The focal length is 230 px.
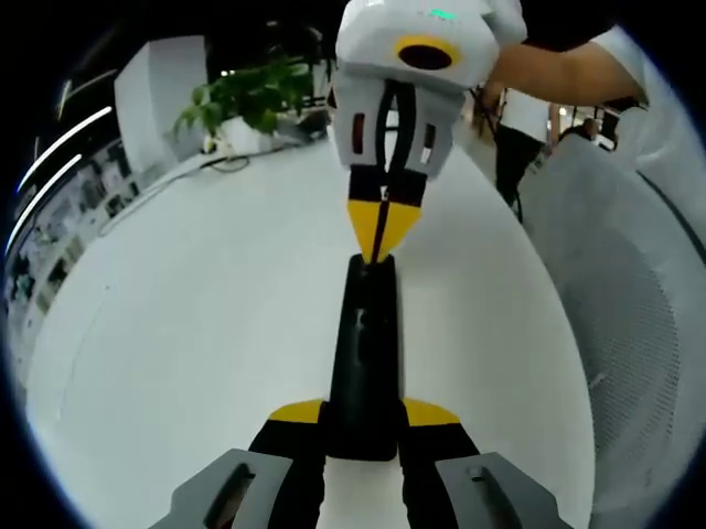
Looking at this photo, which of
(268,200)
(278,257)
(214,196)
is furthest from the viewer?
(214,196)

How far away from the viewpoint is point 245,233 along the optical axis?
0.25m

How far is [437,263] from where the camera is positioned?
205mm

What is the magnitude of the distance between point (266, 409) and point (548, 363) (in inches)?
8.00

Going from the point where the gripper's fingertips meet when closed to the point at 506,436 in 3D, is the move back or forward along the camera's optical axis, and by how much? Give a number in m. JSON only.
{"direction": "back", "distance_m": 0.023}

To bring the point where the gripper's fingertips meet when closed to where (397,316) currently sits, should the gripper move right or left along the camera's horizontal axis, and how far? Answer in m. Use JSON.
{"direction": "right", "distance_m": 0.026}

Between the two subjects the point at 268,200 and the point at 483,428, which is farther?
the point at 268,200

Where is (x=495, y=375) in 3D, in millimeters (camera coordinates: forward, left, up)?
(132, -88, -62)

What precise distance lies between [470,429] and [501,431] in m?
0.02

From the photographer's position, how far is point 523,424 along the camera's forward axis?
0.10 m

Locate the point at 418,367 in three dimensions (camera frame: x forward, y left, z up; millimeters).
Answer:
(141, -35, -54)

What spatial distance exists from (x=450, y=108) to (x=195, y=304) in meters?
0.26

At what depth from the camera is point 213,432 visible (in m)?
0.11

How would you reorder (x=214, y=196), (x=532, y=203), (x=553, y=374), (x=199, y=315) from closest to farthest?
(x=553, y=374), (x=199, y=315), (x=214, y=196), (x=532, y=203)

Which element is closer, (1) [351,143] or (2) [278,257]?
(1) [351,143]

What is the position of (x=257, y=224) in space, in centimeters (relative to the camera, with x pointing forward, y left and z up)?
(26.5, 13.4, 7.4)

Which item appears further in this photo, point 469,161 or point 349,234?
point 469,161

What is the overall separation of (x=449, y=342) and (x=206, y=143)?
1.15m

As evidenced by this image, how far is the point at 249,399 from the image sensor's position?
12.6 cm

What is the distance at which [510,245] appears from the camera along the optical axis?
0.735 feet

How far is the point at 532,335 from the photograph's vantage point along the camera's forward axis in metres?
0.15

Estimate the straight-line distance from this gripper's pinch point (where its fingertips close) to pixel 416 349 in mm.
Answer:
45

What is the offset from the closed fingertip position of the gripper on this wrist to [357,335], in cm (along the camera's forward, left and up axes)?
(1.9, 0.2, 1.8)

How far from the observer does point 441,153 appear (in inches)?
5.16

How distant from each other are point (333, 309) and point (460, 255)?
0.429ft

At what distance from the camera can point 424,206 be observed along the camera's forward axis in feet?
0.91

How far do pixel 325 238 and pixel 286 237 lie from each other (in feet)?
0.15
